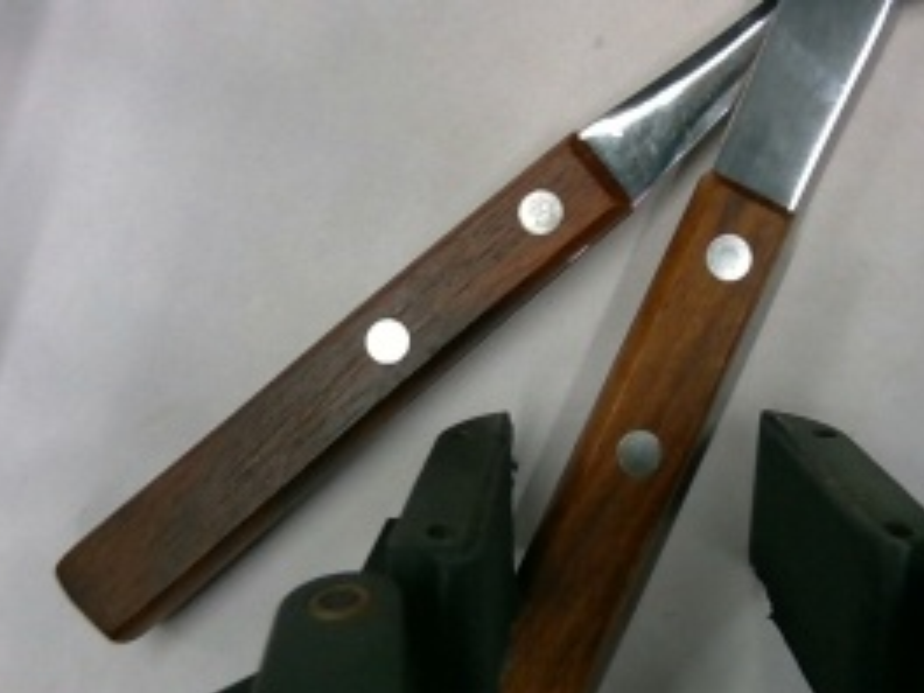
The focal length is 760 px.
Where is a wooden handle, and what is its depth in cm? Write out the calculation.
Location: (138, 568)
Opposite edges: (86, 611), (604, 172)
Size in the image = √((604 − 86)² + (611 − 172)²) = 679 px
True size ≈ 9.6 cm
Distance from the camera = focal length × true size ÷ size in the image = 760 × 9.6 ÷ 679 = 10.7 cm
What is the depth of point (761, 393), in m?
0.108
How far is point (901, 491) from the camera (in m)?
0.075
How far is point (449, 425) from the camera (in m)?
0.113
